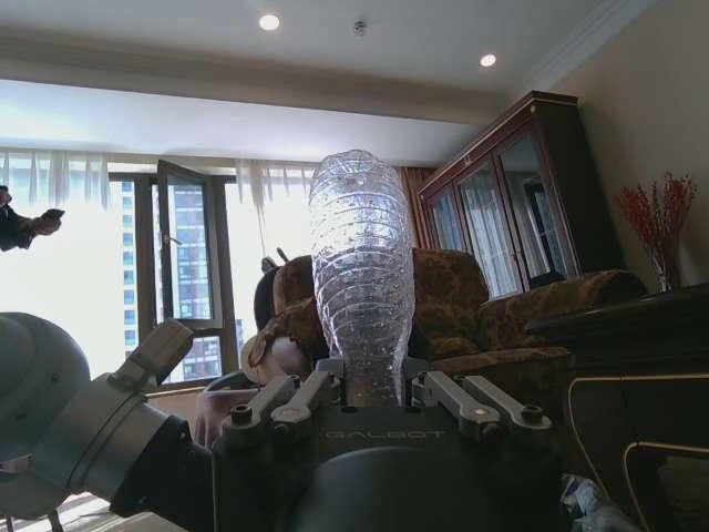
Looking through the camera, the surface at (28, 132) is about 2.89 m away.
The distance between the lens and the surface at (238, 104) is 2.88 m.
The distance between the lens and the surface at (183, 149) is 3.38 m.
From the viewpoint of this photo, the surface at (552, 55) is 3.14 m away.
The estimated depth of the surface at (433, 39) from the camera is 2.85 m.
